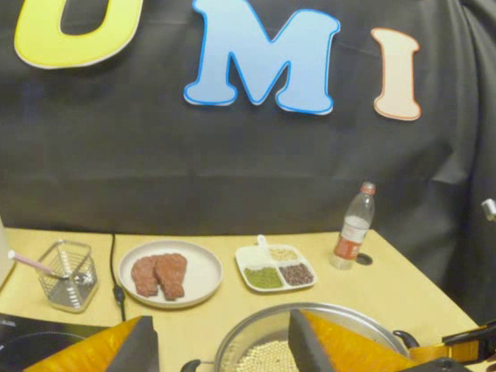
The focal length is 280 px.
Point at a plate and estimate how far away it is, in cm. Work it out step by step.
Pixel: (204, 267)
Endpoints: (117, 274), (222, 274)
Apparent size = 222 − 117 = 105 px
Actual size ≈ 21.4 cm
Distance = focal length × actual size / apparent size = 280 × 21.4 / 105 = 57.1 cm
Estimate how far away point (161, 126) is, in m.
0.593
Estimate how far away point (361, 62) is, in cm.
58.7
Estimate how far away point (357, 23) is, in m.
0.555
